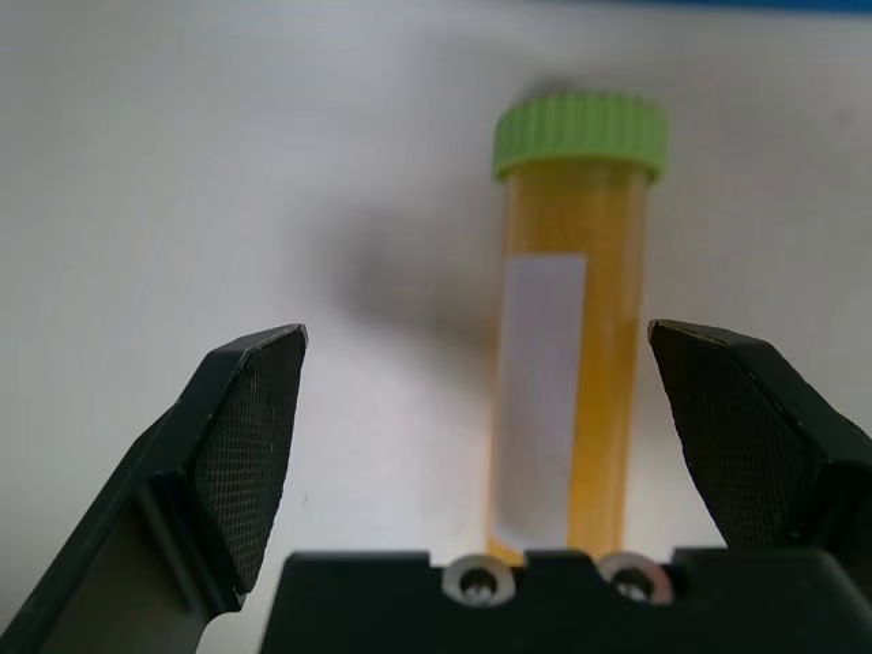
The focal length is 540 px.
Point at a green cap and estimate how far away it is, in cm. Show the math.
Position in the image: (570, 123)
Edges: (494, 135), (665, 134)
Span in pixels = √((665 - 494)² + (135 - 134)²) = 171 px
True span ≈ 3.6 cm
Distance from the camera = focal length · true span / span in pixels = 540 · 3.6 / 171 = 11.4 cm
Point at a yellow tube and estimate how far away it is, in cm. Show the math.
Position in the image: (574, 203)
Edges: (501, 322), (637, 336)
Span in pixels = √((637 - 501)² + (336 - 322)²) = 137 px
True span ≈ 2.9 cm
Distance from the camera = focal length · true span / span in pixels = 540 · 2.9 / 137 = 11.4 cm
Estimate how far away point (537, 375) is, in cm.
11.2
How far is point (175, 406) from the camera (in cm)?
7.0
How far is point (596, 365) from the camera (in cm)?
11.0
